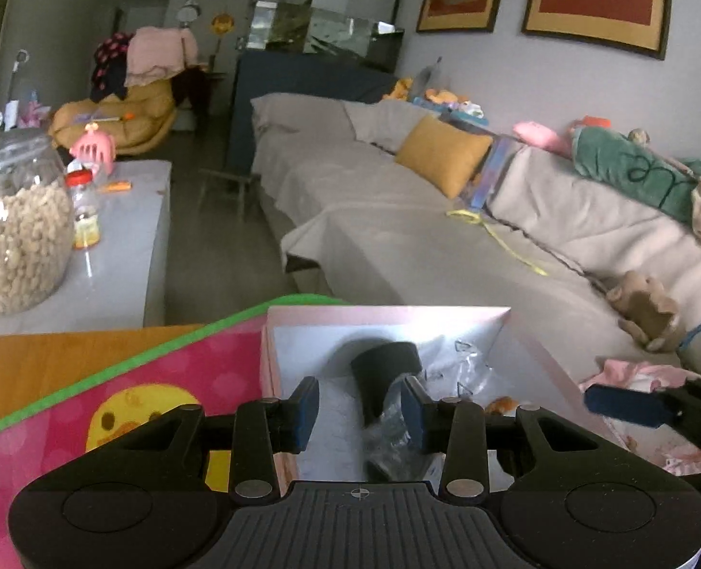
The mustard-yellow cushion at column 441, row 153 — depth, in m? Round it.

1.2

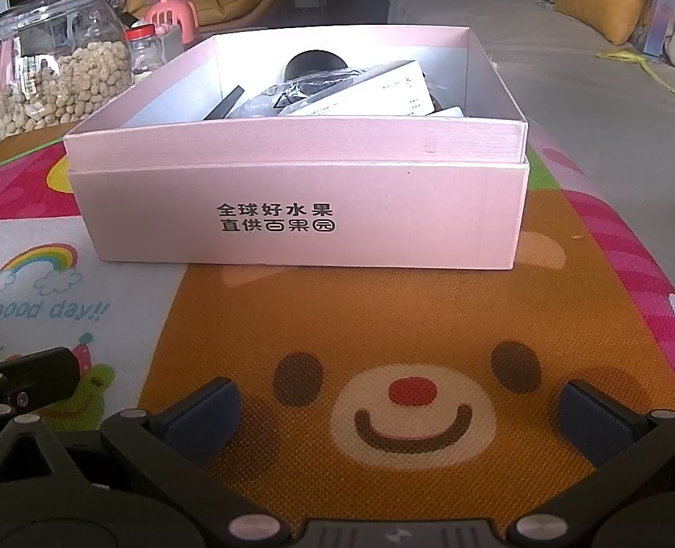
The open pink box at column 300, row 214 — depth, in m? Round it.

0.2

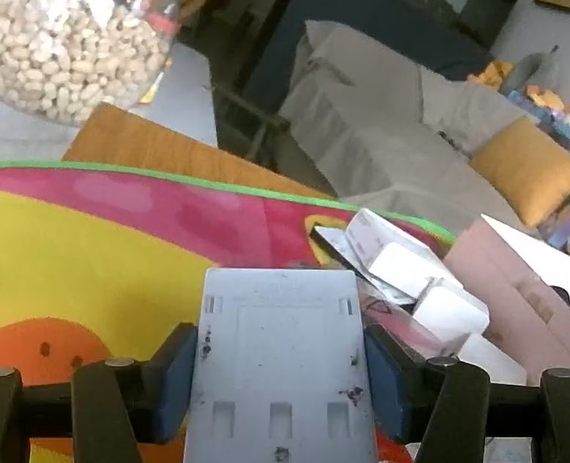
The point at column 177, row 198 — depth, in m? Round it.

0.3

